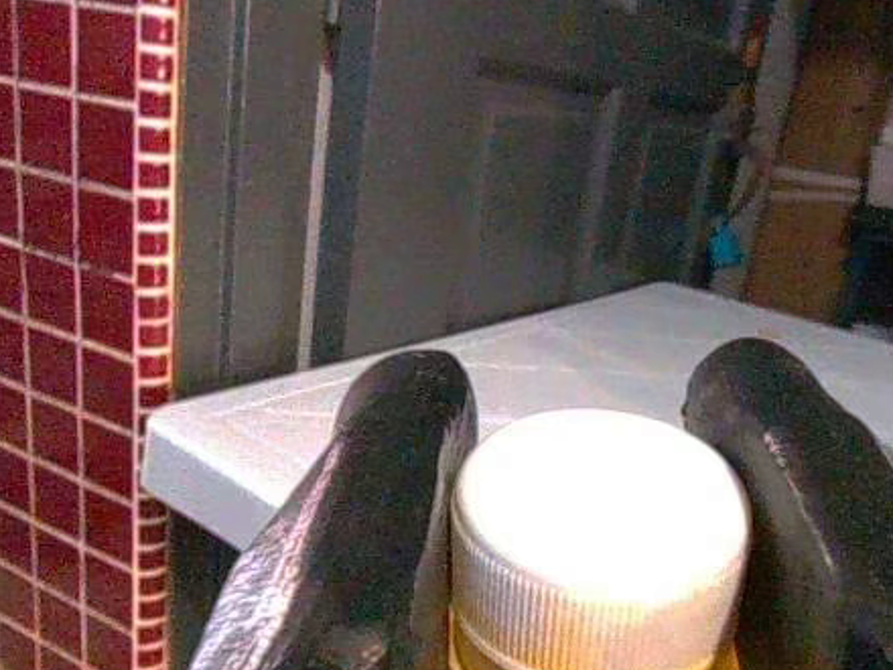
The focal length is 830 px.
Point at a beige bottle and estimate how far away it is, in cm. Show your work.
Position in the image: (599, 522)
Edges: (453, 618), (733, 618)
Size in pixels = 733 - 453 = 280 px
Actual size ≈ 2.4 cm
Depth = focal length × actual size / size in pixels = 830 × 2.4 / 280 = 7.1 cm
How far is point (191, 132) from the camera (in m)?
0.482
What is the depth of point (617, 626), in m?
0.064
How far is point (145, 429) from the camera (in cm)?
51.4
